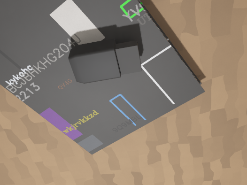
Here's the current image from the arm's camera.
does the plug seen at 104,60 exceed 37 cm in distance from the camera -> No.
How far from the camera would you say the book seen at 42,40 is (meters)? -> Its depth is about 0.222 m.
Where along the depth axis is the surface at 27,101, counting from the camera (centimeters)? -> Looks like 25.9 cm.
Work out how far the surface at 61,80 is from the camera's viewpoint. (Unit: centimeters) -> I'd say 24.6 cm.
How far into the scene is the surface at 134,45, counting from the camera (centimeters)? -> That's 20.8 cm.
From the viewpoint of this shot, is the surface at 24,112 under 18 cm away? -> No.
